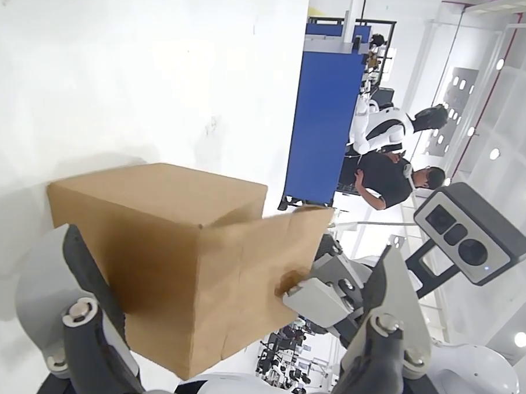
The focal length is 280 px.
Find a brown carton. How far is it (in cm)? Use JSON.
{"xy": [200, 272], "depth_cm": 10.3}
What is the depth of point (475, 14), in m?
5.29
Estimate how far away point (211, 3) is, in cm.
20.9
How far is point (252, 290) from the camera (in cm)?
13.9
